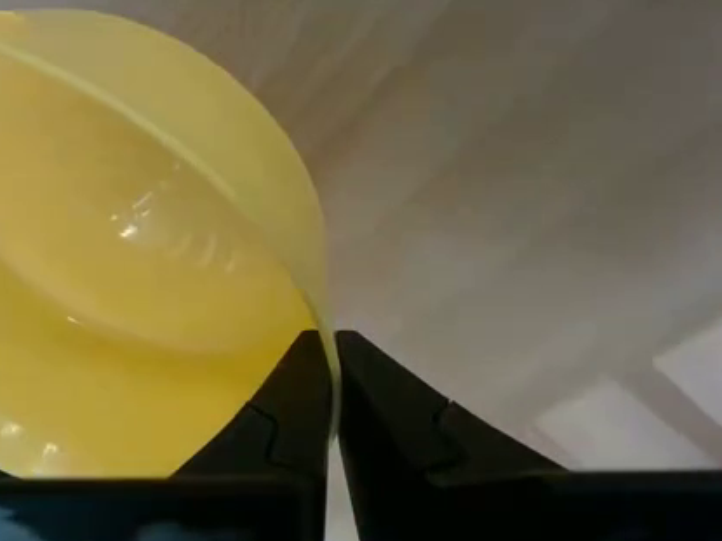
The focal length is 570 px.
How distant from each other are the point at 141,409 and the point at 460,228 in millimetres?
96

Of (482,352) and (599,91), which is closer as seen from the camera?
(599,91)

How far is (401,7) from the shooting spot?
13.1 centimetres

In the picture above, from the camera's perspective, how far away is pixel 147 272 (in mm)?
142

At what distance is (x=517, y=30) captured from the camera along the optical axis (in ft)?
0.423

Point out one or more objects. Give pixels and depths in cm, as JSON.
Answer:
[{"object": "yellow bowl", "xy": [47, 253], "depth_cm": 14.0}]

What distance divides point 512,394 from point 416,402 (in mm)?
99

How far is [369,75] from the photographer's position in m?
0.138

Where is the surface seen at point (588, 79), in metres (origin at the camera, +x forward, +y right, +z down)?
(0.131, 0.049, -0.042)

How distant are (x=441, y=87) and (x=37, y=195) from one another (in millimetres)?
101

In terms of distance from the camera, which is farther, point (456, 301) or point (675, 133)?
point (456, 301)

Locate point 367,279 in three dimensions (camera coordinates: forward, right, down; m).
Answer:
(0.163, 0.001, 0.002)

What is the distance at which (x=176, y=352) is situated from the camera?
14.9cm

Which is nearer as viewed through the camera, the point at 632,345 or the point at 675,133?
the point at 675,133

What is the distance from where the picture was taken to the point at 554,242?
149 millimetres

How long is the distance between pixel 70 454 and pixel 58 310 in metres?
0.039

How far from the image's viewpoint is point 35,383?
14.1 cm

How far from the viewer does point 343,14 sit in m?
0.133
